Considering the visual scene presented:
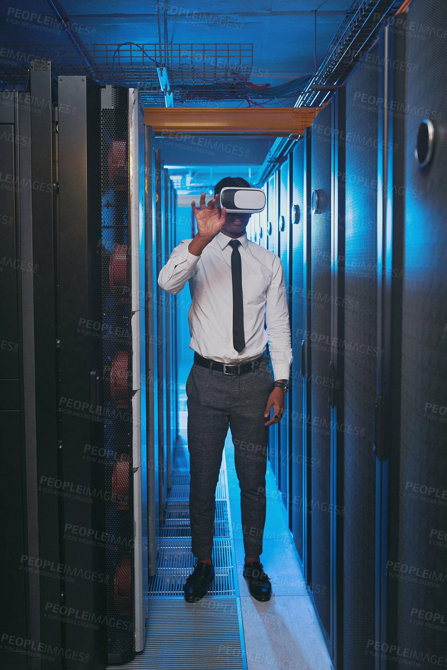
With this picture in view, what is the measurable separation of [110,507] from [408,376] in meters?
1.30

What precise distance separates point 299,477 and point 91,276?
1607 mm

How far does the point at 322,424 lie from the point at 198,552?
37.4 inches

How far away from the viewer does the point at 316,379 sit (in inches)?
88.5

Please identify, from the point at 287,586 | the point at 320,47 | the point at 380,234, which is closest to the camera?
the point at 380,234

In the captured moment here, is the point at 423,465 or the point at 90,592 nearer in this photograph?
the point at 423,465

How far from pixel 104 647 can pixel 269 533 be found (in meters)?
1.30

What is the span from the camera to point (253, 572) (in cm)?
242

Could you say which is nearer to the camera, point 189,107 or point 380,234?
point 380,234

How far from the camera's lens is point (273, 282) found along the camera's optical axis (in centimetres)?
244

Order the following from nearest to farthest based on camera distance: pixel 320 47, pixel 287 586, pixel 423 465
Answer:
pixel 423 465
pixel 287 586
pixel 320 47

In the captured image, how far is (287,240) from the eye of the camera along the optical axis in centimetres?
293

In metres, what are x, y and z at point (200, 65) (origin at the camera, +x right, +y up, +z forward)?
(-0.13, 1.55, 2.80)

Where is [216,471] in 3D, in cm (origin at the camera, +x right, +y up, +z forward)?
(-4, -67, 240)

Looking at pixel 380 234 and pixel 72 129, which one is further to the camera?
pixel 72 129

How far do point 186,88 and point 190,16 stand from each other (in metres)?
0.83

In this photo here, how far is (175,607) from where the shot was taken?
2279 mm

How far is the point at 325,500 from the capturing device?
202cm

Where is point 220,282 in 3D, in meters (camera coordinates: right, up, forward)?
(-0.01, 0.25, 2.34)

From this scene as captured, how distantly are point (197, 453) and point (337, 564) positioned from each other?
832 millimetres

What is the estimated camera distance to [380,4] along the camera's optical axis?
1.87m

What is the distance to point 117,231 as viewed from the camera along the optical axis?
6.19ft

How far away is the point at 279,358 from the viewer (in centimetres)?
242
